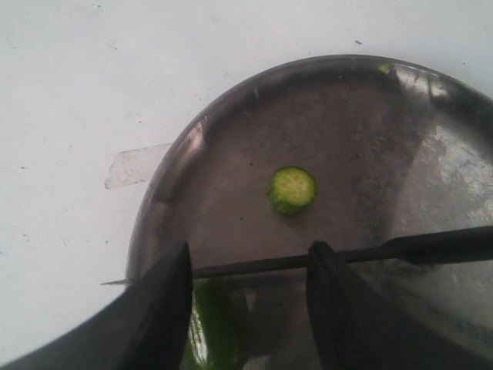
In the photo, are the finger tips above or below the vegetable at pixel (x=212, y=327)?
above

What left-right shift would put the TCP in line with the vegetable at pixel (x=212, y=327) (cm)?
left by 1.7 cm

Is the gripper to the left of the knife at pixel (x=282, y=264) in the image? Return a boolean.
true

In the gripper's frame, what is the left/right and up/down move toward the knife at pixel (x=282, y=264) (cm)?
right by 1.7 cm; down by 4.4 cm

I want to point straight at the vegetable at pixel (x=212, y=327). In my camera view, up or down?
down

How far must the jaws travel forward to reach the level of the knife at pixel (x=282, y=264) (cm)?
approximately 6.6 cm

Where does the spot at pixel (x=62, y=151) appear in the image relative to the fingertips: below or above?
above

